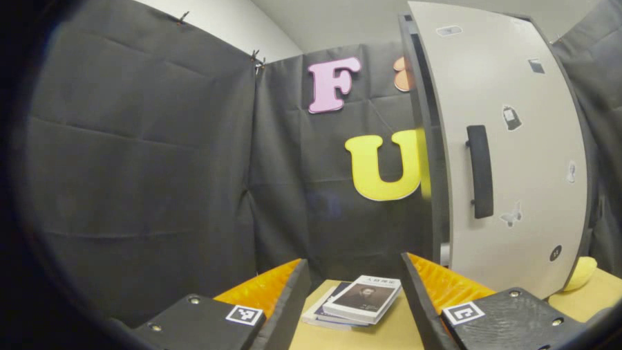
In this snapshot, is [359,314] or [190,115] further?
[190,115]

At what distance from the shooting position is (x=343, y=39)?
661mm

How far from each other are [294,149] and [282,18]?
0.629 metres

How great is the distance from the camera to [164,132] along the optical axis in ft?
0.680

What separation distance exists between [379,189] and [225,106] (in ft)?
0.773

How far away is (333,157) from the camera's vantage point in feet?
0.860

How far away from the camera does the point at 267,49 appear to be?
1.795ft

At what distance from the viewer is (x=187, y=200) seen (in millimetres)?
225

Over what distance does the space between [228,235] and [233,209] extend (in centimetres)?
3.7

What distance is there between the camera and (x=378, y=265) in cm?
23.6

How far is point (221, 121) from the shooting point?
0.885 feet

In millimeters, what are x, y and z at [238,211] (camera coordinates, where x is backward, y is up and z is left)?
(-272, -54, 95)

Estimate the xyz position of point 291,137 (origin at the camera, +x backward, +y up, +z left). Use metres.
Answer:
(-0.285, 0.054, 0.027)

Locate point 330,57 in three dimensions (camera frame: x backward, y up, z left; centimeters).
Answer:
(-28.6, 19.8, -2.3)

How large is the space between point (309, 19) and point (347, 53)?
19.12 inches

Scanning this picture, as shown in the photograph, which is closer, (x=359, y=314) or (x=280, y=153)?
(x=359, y=314)

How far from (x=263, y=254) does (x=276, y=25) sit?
0.746m

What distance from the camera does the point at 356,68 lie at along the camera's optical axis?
0.872 ft

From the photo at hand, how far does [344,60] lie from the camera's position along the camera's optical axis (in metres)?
0.275

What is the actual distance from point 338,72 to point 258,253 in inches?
12.08
